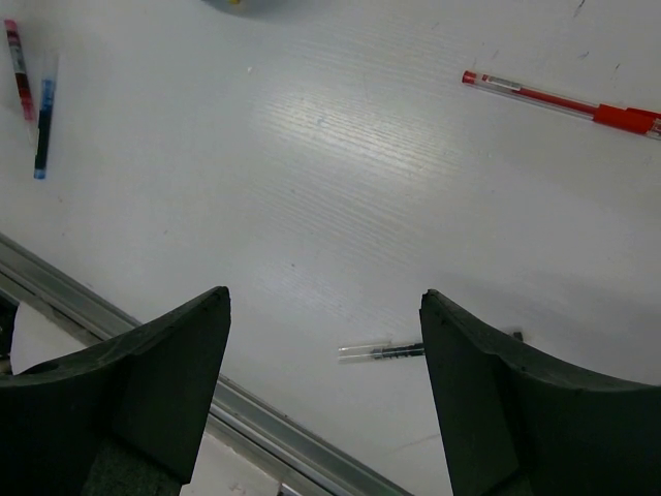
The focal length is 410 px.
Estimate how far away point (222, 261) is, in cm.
37.7
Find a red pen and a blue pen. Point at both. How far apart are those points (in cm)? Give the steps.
Red pen: at (638, 121), depth ≈ 23.4 cm
Blue pen: at (49, 78), depth ≈ 43.9 cm
Offset in the image plane ≈ 50.6 cm
Depth offset = 43.9 - 23.4 = 20.5 cm
Straight-line distance = √(offset in the image plane² + depth offset²) = √(50.6² + 20.5²) = 54.6 cm
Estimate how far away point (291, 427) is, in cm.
37.1
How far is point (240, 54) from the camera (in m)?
0.341
